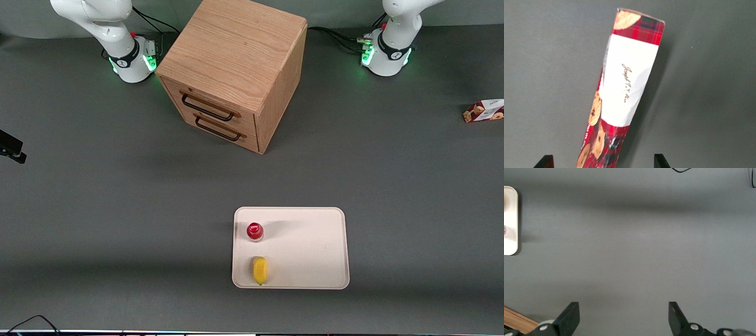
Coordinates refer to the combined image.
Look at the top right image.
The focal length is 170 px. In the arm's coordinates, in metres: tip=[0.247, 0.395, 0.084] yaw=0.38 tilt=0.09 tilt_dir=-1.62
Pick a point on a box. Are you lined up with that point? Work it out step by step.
Box: pixel (623, 98)
Going straight down, the gripper lands at: (602, 154)
Error right in the picture ~ 0.019 m
Error up in the picture ~ 0.059 m
Picture right, in the arm's axes = (cos(yaw), sin(yaw)) = (cos(0.38), sin(0.38)) = (0.929, 0.371)
Picture up, in the arm's axes = (-sin(yaw), cos(yaw)) = (-0.371, 0.929)
Move = error right * picture right + error up * picture up = 0.019 * (0.929, 0.371) + 0.059 * (-0.371, 0.929) = (-0.004, 0.062) m
Goal = tip + move = (0.247, 0.395) + (-0.004, 0.062) = (0.243, 0.457) m
Length of the move = sqrt((-0.004)**2 + 0.062**2) = 0.062 m
Lined up (within 0.02 m)? 0.062 >= 0.02, so no
